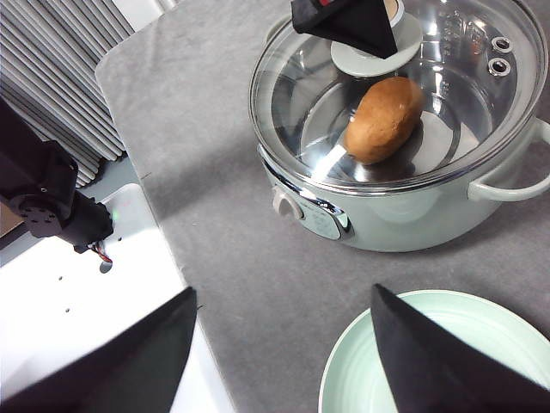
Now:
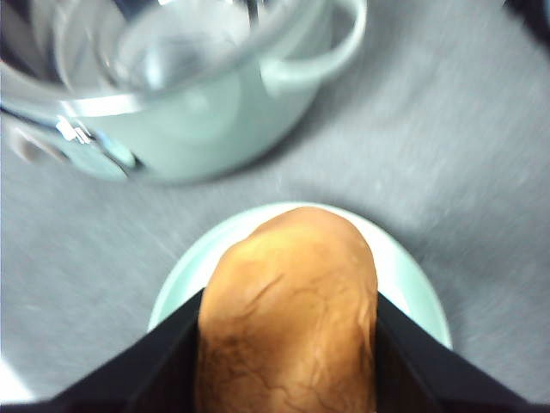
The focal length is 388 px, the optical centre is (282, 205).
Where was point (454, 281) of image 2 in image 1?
out of view
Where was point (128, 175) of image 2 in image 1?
[341, 236]
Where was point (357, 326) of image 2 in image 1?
moved
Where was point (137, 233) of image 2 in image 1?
[325, 282]
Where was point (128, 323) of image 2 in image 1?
[304, 350]
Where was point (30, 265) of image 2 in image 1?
[244, 285]
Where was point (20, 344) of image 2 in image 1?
[224, 341]
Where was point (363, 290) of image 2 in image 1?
moved
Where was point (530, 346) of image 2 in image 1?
out of view
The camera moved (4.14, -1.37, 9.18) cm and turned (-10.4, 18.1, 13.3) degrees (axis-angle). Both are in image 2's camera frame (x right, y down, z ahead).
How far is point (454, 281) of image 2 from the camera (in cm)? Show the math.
In image 1: out of view, so can't triangulate
Depth by eye ~ 28.5 cm
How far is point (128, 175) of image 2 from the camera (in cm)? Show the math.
In image 1: (341, 236)
Lens distortion: small
With the camera's turn undone = (341, 236) rotated by (10.4, -18.1, -13.3) degrees = (215, 165)
Parallax in x = 215 - 128 = 87 px
Pixels from centre = 215 - 282 = -67 px
Depth = (focal length * move right - pixels from centre * move ahead) / parallax = (388 * 4.14 - (-67) * 9.18) / 87 = (1606.32 - (-615.06)) / 87 = 2221.38 / 87 = 25.5 cm
